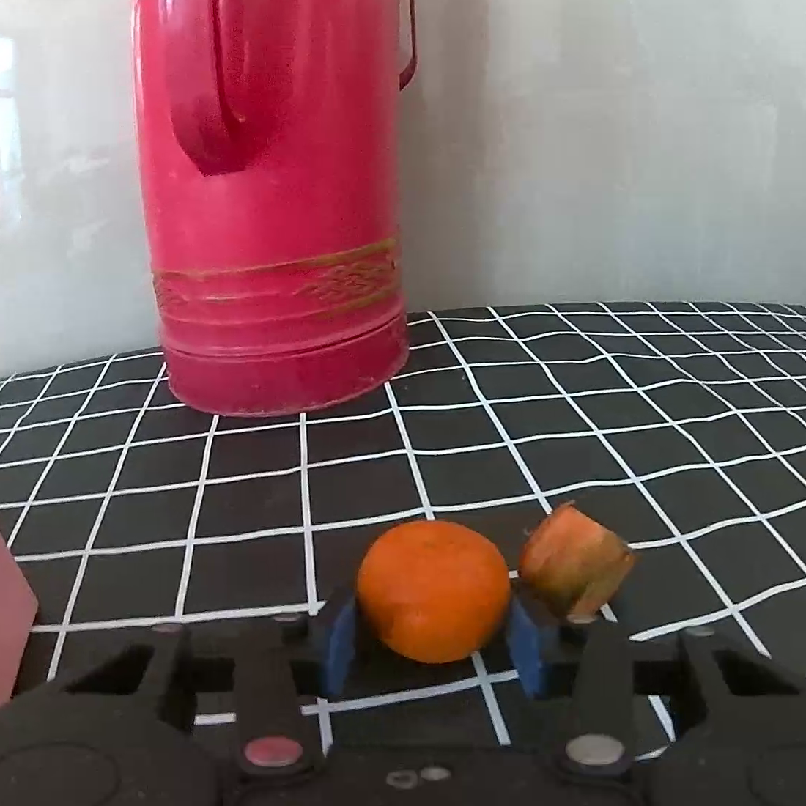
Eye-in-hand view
Which direction, right or left as seen in the image, should the brownish-orange fruit seen at [431, 582] be nudged to get it closer to the brown cut fruit seen at [574, 562]?
A. right
B. left
A.
Suppose a bug flipped the camera feed horizontally. Would the brownish-orange fruit seen at [431, 582] then show up to the left or right of the tall pink thermos flask seen at [264, 72]?
A. left
B. right
A.
Which of the brown cut fruit seen at [574, 562] or the tall pink thermos flask seen at [264, 72] would come nearer the other if slid rightward in the camera's view?
A. the brown cut fruit
B. the tall pink thermos flask
B.
